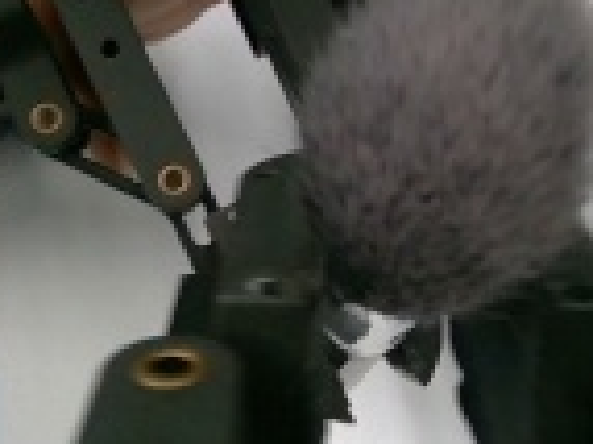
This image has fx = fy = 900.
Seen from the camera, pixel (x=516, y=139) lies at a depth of 7.4 centimetres.
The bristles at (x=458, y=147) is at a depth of 7.4 centimetres.
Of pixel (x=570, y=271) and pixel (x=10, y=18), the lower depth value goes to pixel (x=570, y=271).
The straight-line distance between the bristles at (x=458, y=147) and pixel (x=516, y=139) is 0.5 centimetres.
